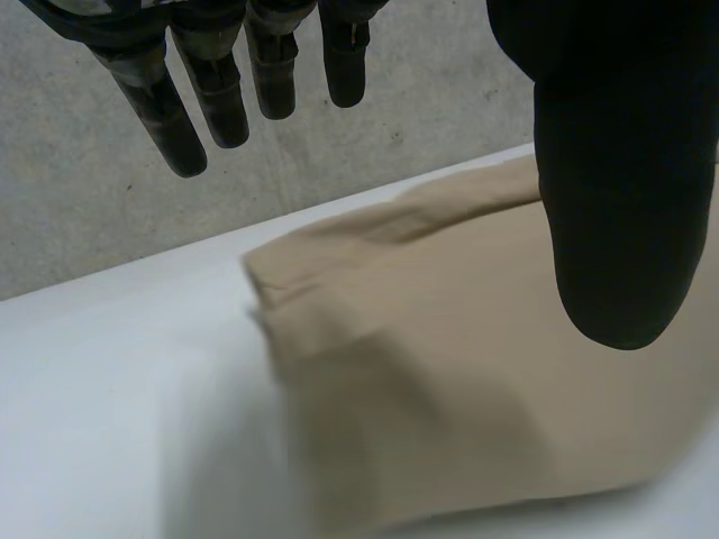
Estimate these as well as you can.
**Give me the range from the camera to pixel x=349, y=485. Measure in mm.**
194 millimetres

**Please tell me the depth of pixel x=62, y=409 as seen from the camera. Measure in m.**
0.280 metres

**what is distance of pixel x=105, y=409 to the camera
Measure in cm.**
27.1 centimetres

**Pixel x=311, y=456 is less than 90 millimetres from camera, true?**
no

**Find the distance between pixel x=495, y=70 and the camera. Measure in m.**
0.796 metres

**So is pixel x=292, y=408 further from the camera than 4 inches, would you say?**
yes

